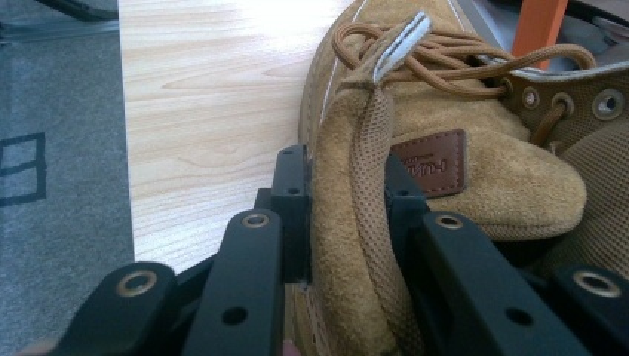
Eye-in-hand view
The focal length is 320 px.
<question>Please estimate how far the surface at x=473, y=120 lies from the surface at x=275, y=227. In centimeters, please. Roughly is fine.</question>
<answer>9 cm</answer>
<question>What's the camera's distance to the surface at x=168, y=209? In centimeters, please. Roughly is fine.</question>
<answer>20 cm</answer>
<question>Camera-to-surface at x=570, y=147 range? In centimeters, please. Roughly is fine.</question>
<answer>9 cm</answer>
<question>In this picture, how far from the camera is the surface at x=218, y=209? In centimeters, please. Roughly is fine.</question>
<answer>20 cm</answer>
